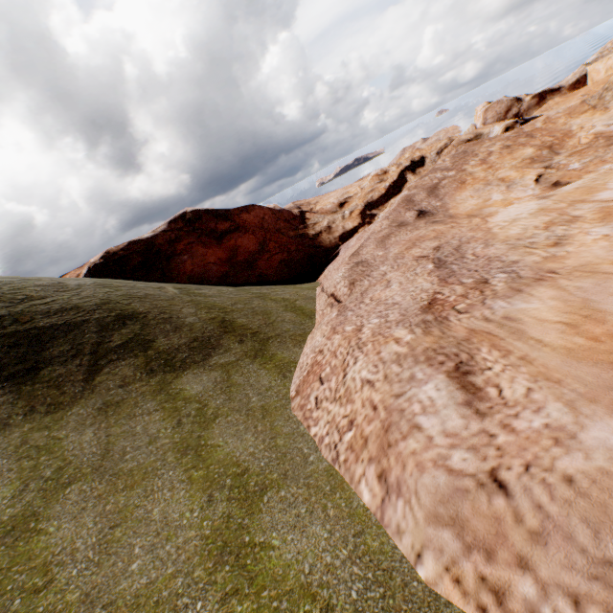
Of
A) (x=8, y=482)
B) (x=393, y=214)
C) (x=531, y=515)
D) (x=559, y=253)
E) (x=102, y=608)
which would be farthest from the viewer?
(x=393, y=214)

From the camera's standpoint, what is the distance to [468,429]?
4477mm

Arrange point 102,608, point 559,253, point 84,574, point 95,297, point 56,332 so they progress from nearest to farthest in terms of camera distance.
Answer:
1. point 102,608
2. point 84,574
3. point 559,253
4. point 56,332
5. point 95,297

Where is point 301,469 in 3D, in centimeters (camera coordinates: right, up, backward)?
(-10, -312, -585)

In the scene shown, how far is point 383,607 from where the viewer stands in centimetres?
334

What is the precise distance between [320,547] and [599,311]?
6.42 meters

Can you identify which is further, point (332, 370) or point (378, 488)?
point (332, 370)

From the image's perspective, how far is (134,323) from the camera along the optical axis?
40.8 ft

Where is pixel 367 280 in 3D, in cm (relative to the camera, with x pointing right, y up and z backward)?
(241, 105, -1216)

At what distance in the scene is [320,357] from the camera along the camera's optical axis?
8.66m

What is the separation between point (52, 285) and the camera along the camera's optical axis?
14812 millimetres

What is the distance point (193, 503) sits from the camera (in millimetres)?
5551

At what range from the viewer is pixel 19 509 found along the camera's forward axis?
6066 millimetres

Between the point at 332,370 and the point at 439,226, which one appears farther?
the point at 439,226

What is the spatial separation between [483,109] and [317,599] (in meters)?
71.5

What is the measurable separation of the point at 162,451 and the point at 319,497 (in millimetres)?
4119

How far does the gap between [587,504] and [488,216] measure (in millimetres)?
11821

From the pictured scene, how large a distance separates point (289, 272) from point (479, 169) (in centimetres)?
1625

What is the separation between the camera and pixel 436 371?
5.48 metres

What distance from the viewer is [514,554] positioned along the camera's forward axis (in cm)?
324

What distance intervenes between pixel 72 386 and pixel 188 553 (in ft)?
24.7

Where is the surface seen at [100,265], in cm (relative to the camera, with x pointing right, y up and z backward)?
(-1428, 282, -2120)

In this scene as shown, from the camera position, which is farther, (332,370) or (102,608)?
(332,370)
